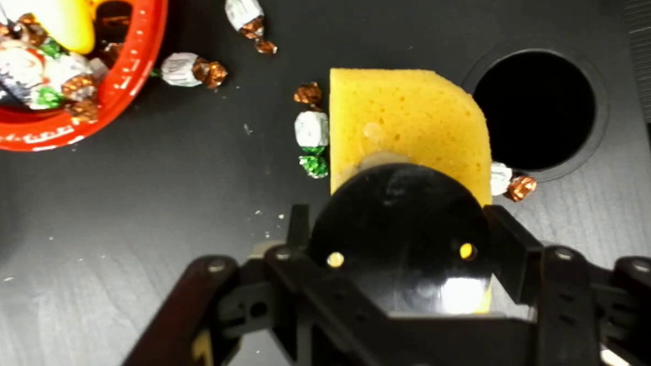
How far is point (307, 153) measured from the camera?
0.262 metres

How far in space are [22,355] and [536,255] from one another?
14.01 inches

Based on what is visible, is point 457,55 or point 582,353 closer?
point 582,353

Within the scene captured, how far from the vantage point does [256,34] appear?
0.251 meters

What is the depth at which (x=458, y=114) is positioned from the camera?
0.543ft

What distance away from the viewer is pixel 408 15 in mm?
250

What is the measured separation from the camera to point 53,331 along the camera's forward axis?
29.5cm

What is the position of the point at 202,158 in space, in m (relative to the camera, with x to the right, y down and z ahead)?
(-0.083, -0.016, 0.271)

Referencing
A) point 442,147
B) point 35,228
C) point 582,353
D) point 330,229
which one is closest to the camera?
point 582,353

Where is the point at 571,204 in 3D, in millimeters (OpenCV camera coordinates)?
(153, 13, 253)

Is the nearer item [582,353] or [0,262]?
[582,353]

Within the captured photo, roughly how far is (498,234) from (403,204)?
0.122 feet

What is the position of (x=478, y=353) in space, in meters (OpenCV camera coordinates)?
(0.032, 0.036, 0.085)

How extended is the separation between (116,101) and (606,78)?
0.931 feet

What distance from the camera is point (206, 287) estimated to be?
0.102m

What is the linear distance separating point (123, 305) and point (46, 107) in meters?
0.146

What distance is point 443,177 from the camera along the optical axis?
14.4 cm

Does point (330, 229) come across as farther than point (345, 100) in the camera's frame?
No

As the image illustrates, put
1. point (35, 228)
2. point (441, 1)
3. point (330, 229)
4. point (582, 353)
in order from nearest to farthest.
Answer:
point (582, 353) → point (330, 229) → point (441, 1) → point (35, 228)

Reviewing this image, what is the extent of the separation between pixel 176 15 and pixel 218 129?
0.079 m

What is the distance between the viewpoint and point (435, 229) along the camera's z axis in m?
0.143

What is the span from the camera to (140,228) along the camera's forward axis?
28.0 centimetres

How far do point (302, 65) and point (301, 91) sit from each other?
22 mm
